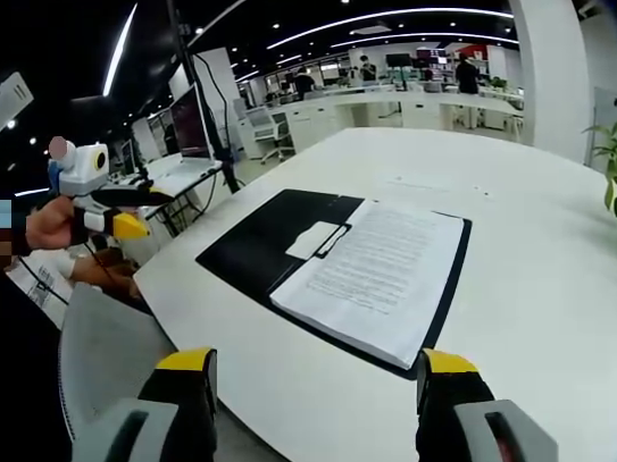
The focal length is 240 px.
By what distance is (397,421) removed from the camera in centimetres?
16.9

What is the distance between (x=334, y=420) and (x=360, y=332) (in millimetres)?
107

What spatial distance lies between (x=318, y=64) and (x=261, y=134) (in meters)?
3.25

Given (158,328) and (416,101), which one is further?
(416,101)

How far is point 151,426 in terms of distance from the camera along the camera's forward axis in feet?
0.18

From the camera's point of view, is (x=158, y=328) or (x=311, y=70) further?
(x=311, y=70)

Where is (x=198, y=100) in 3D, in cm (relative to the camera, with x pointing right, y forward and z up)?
(-28.7, 51.7, 34.9)

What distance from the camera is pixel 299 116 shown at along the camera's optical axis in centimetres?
273.7

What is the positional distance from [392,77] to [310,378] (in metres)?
6.23

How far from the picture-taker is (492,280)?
0.874 ft

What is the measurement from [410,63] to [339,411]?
20.382 ft

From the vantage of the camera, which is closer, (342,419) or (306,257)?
(342,419)

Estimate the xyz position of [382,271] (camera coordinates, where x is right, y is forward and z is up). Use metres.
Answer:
(0.105, 0.327, -0.057)

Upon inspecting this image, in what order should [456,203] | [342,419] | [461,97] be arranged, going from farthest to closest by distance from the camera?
[461,97] → [456,203] → [342,419]

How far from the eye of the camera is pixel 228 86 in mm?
3913

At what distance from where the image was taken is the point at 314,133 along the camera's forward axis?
9.013 ft

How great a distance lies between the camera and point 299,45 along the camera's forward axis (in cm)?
464.5

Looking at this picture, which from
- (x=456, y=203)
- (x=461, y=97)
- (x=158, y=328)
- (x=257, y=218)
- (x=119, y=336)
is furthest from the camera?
(x=461, y=97)

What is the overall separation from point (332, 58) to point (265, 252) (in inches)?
241.80

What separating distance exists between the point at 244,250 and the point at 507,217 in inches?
21.55

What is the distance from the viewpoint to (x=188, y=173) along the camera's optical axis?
66.3 centimetres

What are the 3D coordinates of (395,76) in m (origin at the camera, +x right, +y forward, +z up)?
(2.049, 4.610, 3.745)

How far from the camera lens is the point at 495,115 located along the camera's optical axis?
314.6cm
